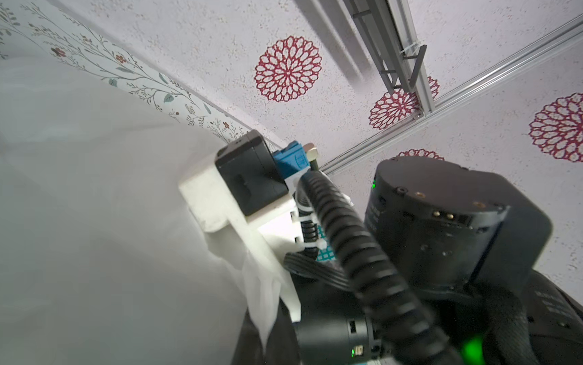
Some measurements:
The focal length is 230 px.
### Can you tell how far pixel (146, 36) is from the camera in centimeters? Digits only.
41.3

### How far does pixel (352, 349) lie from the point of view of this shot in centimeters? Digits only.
13.0

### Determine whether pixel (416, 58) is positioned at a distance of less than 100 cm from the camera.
yes

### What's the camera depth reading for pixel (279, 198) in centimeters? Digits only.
10.8

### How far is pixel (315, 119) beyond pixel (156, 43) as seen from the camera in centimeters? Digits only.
31.7

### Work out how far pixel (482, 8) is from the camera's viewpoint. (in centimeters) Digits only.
55.9

